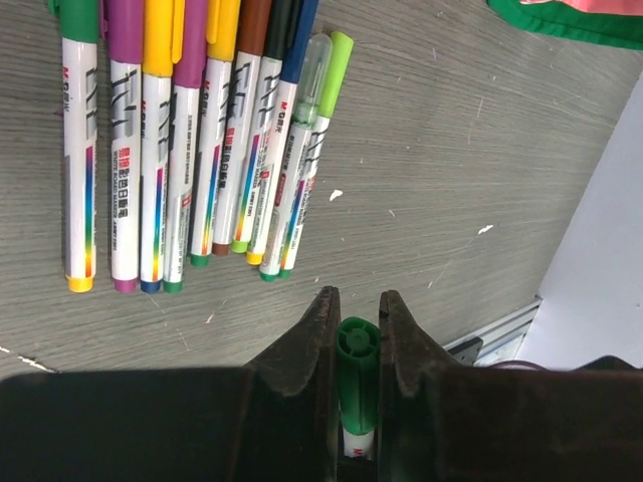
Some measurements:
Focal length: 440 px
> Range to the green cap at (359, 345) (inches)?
About 3.7 in from the camera.
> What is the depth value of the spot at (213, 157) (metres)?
About 0.201 m.
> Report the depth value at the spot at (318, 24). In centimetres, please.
21.5 cm.
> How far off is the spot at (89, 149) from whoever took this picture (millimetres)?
That's 168 mm.
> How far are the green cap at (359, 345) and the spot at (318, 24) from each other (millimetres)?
I'd say 177 mm.
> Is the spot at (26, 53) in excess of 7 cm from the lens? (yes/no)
Yes.
